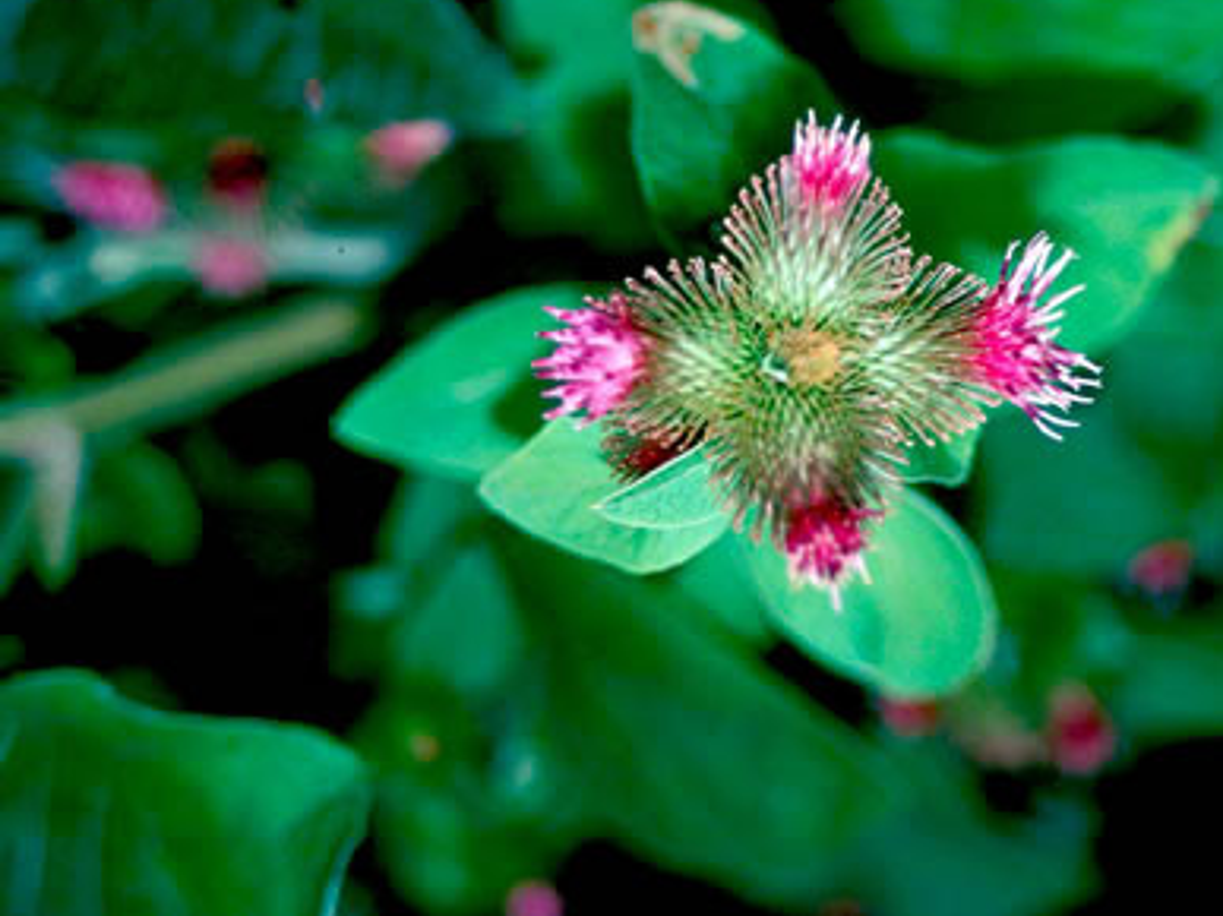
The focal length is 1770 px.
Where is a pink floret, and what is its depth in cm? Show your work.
Pixel: (1031, 339)
Endpoints: (1016, 244), (1050, 437)
Size in pixels = sqrt((1050 - 1016)**2 + (437 - 244)**2) = 196 px
Real size ~ 1.7 cm
Distance from the camera = focal length * real size / size in pixels = 1770 * 1.7 / 196 = 15.4 cm
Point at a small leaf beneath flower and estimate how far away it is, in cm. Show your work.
Pixel: (895, 604)
Endpoints: (756, 585), (993, 614)
Size in pixels = sqrt((993 - 756)**2 + (614 - 585)**2) = 239 px
Real size ~ 2.3 cm
Distance from the camera = focal length * real size / size in pixels = 1770 * 2.3 / 239 = 17.0 cm
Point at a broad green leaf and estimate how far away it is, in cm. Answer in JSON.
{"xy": [254, 14], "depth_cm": 19.4}
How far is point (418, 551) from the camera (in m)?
0.221
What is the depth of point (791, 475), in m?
0.154
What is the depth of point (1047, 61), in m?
0.211
